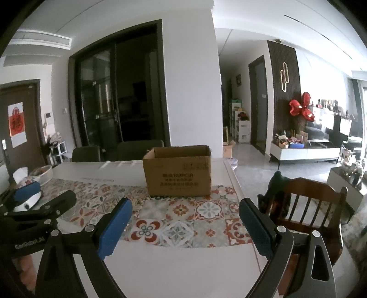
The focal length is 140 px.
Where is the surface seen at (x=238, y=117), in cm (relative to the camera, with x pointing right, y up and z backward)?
(143.3, 110.3, -356.5)

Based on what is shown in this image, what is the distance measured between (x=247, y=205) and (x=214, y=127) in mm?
1487

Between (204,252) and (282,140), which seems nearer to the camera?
(204,252)

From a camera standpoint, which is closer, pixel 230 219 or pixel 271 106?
pixel 230 219

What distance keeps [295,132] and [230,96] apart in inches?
104.37

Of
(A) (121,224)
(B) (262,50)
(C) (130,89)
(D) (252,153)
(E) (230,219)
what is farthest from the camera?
(D) (252,153)

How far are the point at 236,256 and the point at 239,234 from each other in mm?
74

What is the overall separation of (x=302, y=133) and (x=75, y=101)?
3832 mm

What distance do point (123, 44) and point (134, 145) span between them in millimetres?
1576

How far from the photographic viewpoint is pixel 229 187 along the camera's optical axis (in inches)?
20.98

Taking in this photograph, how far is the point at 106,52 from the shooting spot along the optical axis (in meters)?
1.311

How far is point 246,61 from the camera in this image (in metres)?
2.770

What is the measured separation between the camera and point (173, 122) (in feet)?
4.976

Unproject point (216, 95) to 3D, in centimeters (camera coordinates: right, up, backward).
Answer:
(31.8, 66.3, -138.3)

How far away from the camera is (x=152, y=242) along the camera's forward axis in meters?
0.318

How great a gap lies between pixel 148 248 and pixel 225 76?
4828 mm

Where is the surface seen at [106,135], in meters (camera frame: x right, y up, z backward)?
(-1.115, 0.319, -1.761)

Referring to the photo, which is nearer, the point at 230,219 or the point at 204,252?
the point at 204,252

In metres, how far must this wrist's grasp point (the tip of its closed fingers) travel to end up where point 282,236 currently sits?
0.090

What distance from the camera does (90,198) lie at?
0.498 meters

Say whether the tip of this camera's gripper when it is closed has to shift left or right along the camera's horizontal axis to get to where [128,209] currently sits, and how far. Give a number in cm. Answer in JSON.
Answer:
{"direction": "left", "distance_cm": 4.8}

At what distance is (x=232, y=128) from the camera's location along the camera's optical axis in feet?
12.536

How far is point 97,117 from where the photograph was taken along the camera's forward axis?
5.478 feet

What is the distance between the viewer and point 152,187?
0.496 meters

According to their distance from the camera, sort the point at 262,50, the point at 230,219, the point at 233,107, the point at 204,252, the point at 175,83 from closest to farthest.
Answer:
the point at 204,252 → the point at 230,219 → the point at 175,83 → the point at 262,50 → the point at 233,107

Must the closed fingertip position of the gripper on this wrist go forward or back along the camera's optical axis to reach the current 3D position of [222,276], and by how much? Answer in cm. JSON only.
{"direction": "forward", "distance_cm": 8.6}

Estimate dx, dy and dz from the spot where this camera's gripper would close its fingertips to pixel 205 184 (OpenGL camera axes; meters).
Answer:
(0.067, -0.053, -0.343)
